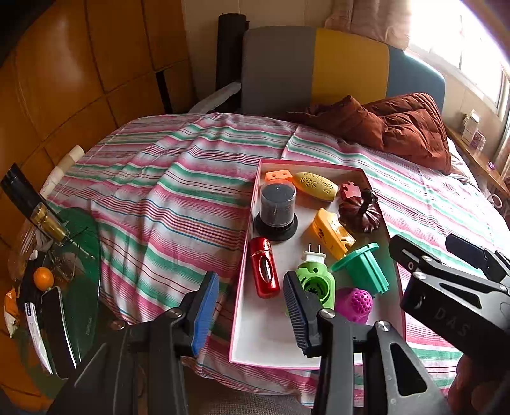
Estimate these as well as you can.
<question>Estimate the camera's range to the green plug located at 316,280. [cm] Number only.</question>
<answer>18</answer>
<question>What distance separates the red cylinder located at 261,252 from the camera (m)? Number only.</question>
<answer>0.22</answer>
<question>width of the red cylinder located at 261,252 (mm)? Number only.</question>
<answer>25</answer>
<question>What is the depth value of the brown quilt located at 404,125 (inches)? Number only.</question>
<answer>15</answer>
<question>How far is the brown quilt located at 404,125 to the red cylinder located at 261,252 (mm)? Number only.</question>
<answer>556</answer>
